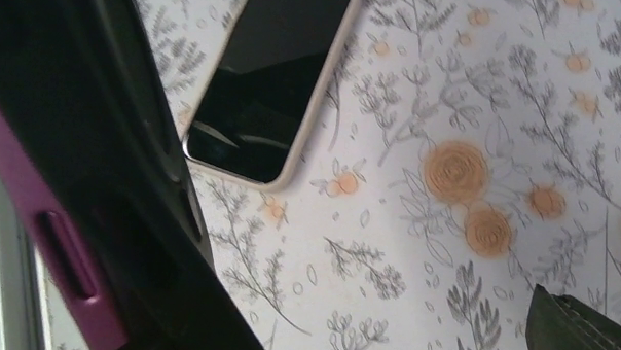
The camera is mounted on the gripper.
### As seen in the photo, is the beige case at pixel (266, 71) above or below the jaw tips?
above

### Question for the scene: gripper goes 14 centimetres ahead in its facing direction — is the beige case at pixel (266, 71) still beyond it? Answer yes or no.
yes

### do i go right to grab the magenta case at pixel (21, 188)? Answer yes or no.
no

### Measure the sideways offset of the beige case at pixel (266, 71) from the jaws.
7.4 centimetres left

